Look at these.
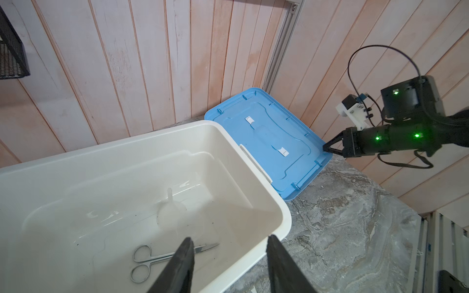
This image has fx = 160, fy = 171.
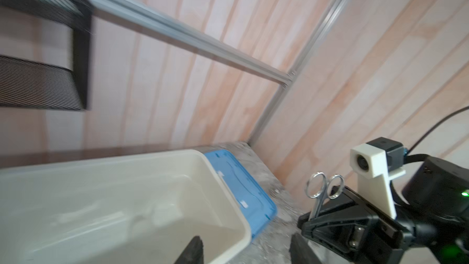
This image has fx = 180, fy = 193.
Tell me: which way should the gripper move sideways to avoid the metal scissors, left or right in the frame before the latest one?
right

